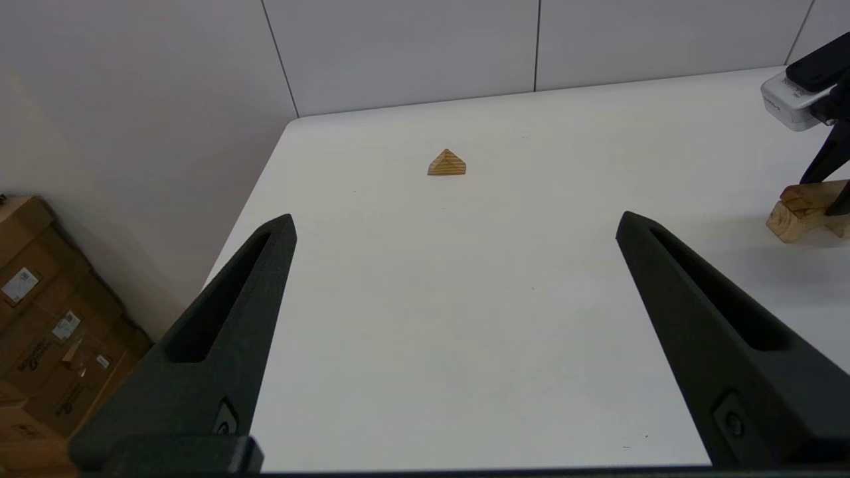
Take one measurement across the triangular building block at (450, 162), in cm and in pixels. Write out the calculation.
Physical span ≈ 4.1 cm
Endpoints: (431, 162), (464, 162)
Span in pixels = 464 − 431 = 33 px
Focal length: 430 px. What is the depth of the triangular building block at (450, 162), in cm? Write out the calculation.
Distance = focal length × physical span ÷ span in pixels = 430 × 4.1 ÷ 33 = 53.4 cm
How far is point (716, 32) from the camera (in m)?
0.65
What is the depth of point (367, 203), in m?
0.51
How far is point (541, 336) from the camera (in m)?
0.35
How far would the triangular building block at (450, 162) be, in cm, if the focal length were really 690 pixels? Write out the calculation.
Distance = focal length × physical span ÷ span in pixels = 690 × 4.1 ÷ 33 = 85.7 cm
